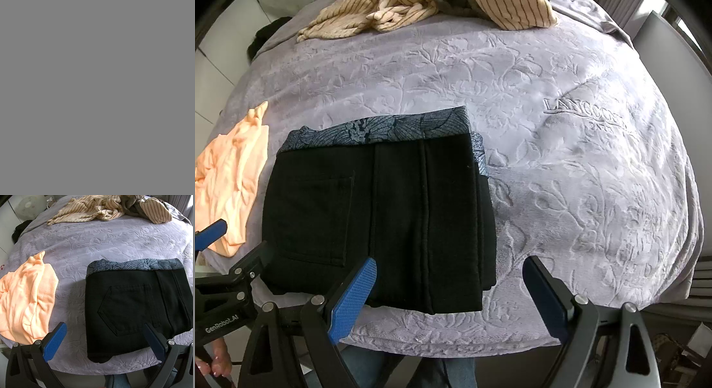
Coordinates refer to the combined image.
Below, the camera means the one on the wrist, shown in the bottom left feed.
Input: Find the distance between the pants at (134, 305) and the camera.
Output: Its depth is about 0.164 metres.
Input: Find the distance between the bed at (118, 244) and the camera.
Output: Its depth is about 0.286 metres.
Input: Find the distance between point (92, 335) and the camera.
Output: Its depth is about 0.150 metres.
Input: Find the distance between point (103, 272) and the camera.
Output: Its depth is about 0.185 metres.
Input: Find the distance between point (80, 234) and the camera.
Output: Its depth is about 0.325 metres.
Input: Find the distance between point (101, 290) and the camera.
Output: Its depth is about 0.175 metres.
